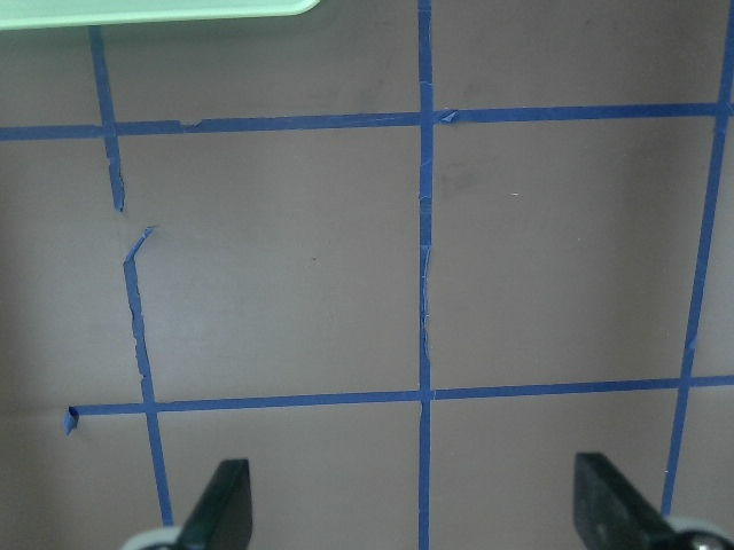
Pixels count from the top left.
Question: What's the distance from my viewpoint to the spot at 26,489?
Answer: Estimated at 48.3 centimetres.

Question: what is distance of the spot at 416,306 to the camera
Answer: About 45.1 centimetres from the camera.

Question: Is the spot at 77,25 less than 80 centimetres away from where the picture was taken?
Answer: Yes

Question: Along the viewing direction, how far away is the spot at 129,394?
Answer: The depth is 46.2 centimetres.

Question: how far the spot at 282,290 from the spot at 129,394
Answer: 16.6 centimetres

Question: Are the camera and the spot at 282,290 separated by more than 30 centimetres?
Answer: Yes

